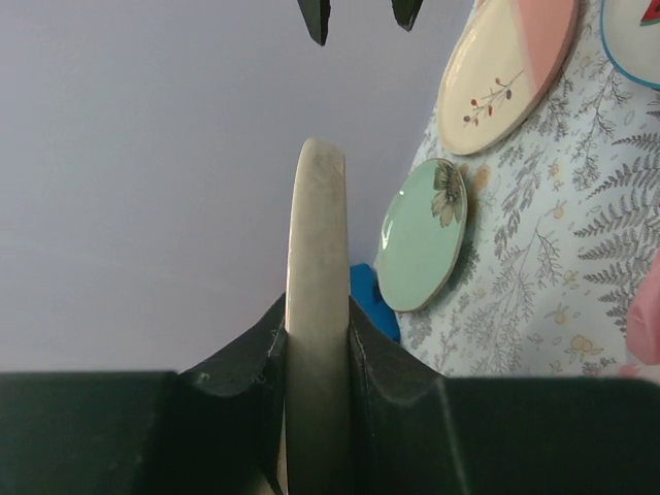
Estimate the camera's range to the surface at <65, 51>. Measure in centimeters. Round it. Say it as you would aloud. fifty-one centimetres
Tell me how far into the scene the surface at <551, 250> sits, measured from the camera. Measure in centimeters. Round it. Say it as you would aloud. thirty-three centimetres
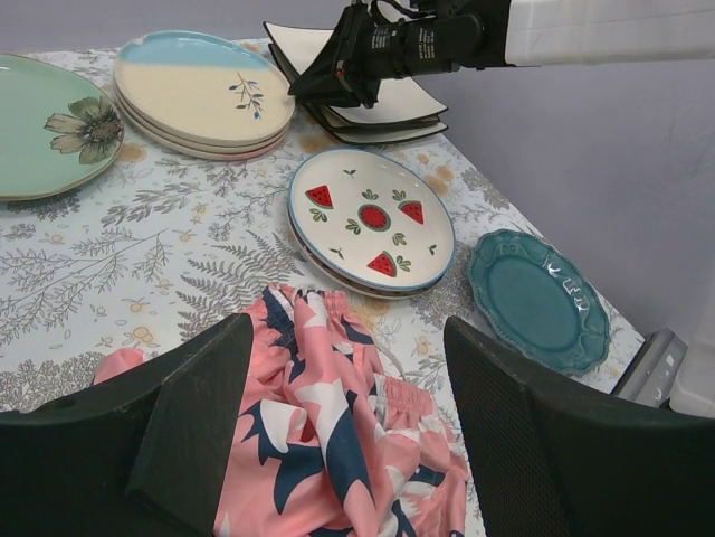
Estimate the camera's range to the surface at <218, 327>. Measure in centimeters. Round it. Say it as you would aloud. thirteen centimetres
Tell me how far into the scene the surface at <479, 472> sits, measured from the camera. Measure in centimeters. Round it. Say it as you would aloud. eleven centimetres
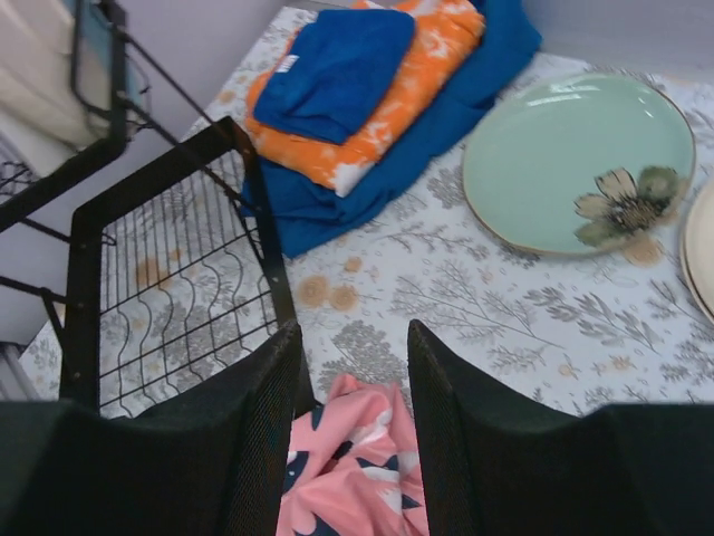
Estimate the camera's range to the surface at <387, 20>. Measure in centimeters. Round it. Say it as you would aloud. forty-seven centimetres
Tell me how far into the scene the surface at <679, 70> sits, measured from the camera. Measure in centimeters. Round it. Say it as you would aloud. forty-two centimetres
